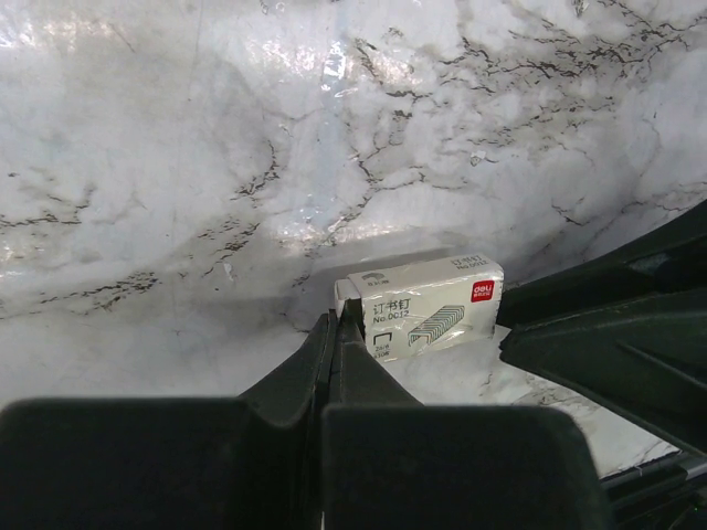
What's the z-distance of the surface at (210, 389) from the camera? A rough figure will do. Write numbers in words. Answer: sixteen centimetres
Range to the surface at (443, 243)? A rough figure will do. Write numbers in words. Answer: eighteen centimetres
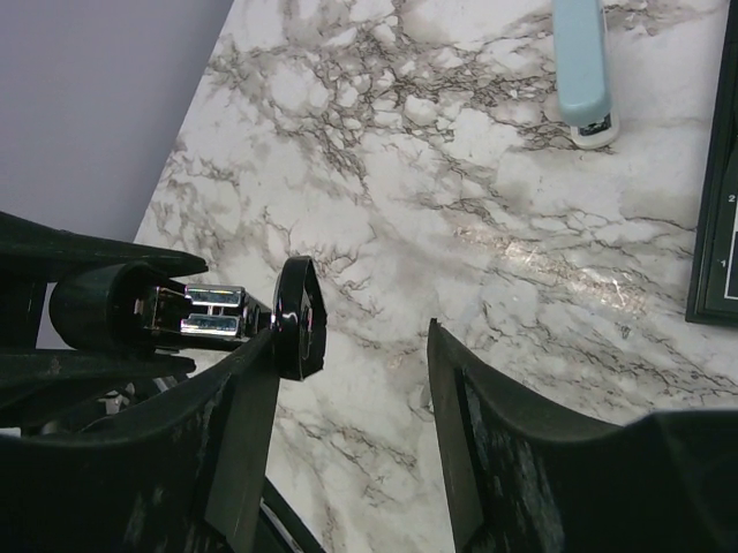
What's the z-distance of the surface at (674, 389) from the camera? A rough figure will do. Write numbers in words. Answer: twenty-six centimetres
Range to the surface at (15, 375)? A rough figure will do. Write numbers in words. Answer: thirteen centimetres
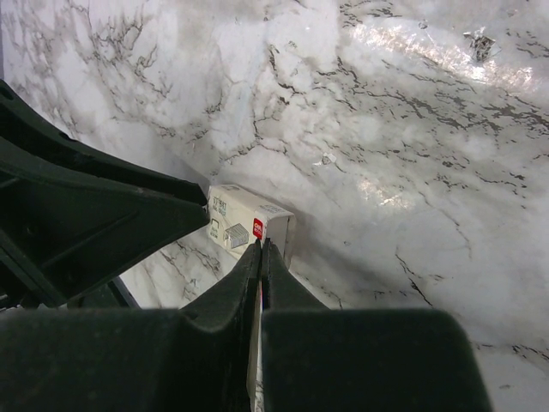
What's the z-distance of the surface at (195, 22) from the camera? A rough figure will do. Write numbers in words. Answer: twenty centimetres
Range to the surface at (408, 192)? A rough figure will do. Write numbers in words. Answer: thirteen centimetres
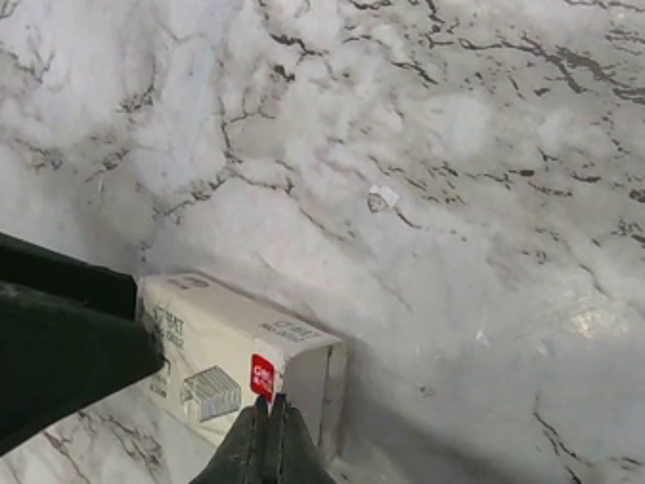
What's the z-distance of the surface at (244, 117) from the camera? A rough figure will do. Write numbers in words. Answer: eighteen centimetres
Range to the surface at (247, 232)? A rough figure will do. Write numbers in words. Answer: eighteen centimetres
